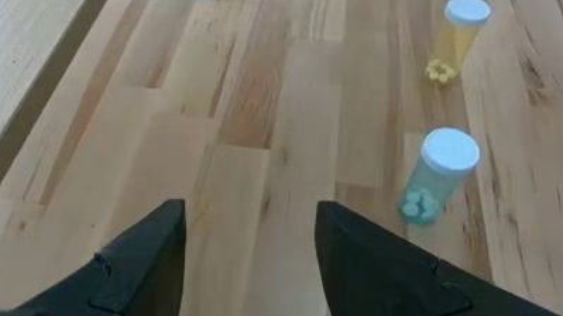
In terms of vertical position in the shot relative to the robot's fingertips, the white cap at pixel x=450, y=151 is further up.
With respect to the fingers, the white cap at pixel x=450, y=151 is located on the right.
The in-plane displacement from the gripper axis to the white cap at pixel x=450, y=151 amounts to 10.7cm right and 2.7cm down.
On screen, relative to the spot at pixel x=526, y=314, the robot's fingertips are higher.
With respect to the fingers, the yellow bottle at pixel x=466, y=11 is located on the right.
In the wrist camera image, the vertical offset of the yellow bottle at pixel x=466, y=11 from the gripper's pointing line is 3.5cm up.
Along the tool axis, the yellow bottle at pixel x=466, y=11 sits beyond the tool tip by 21.0cm.
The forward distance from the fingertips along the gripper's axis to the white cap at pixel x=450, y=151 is 11.9cm.
